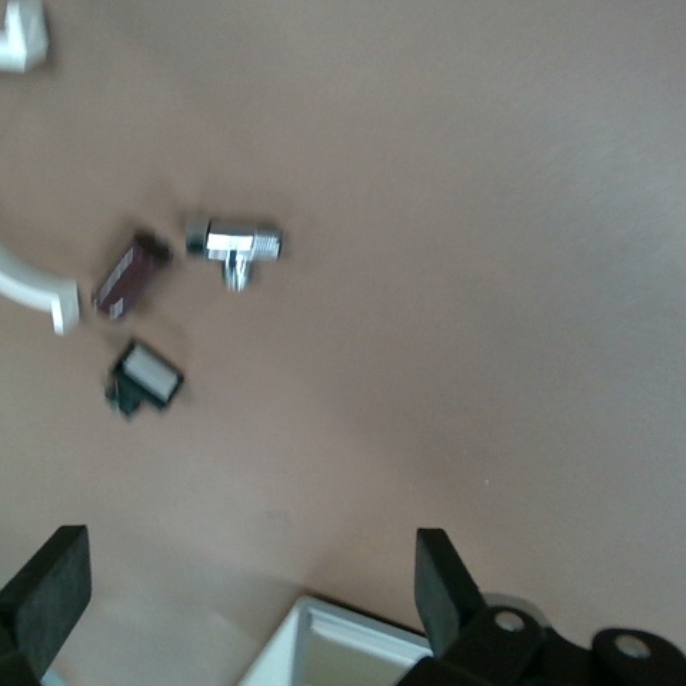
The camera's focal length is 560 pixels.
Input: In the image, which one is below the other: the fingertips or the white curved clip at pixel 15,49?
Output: The fingertips
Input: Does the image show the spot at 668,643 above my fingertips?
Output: No
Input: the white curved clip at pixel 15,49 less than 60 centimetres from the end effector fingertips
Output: Yes
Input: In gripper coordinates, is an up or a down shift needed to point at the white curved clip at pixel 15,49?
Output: Up
